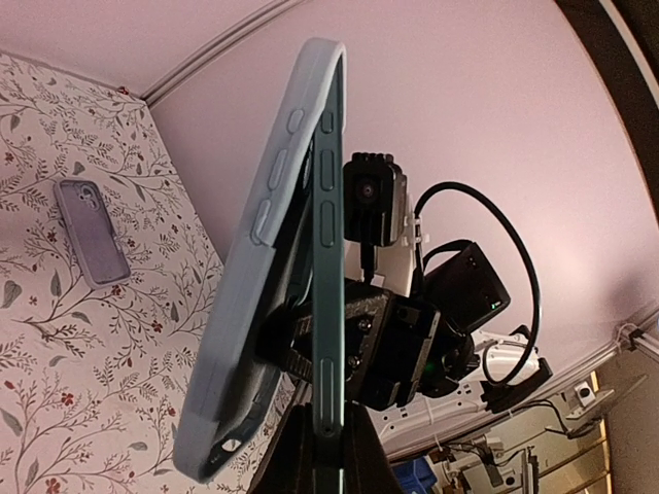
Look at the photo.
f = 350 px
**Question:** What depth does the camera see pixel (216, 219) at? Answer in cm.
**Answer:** 71.1

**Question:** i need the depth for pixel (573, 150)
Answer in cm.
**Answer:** 59.8

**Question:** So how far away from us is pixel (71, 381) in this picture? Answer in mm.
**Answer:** 261

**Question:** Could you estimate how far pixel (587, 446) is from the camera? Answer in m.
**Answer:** 3.302

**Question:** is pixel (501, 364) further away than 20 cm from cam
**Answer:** Yes.

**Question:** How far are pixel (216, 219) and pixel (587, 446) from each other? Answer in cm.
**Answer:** 540.4

